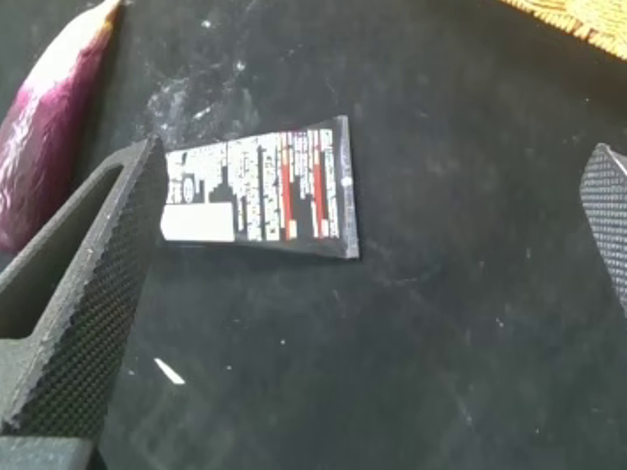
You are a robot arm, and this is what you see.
Looking at the picture, what's the actual width of the purple eggplant?
Answer: Around 4.2 cm, I'd say.
What's the biggest dimension of the purple eggplant?
Answer: That's around 14.4 cm.
